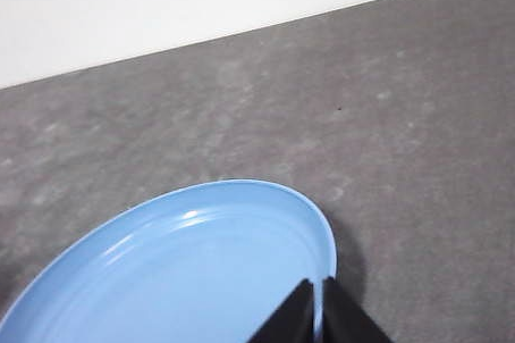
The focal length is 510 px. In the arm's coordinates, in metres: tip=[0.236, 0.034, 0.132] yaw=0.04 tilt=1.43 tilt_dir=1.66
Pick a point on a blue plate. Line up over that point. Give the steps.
Blue plate: pixel (159, 309)
Where the gripper would land: below the picture
Error right in the picture ~ -0.133 m
Error up in the picture ~ 0.134 m
Picture right, in the arm's axes = (cos(yaw), sin(yaw)) = (cos(0.04), sin(0.04)) = (0.999, 0.040)
Picture up, in the arm's axes = (-sin(yaw), cos(yaw)) = (-0.040, 0.999)
Move = error right * picture right + error up * picture up = -0.133 * (0.999, 0.040) + 0.134 * (-0.040, 0.999) = (-0.138, 0.129) m
Target = tip + move = (0.236, 0.034) + (-0.138, 0.129) = (0.098, 0.163) m
Length of the move = sqrt((-0.138)**2 + 0.129**2) = 0.189 m
Lined up already (within 0.02 m)? 0.189 >= 0.02, so no
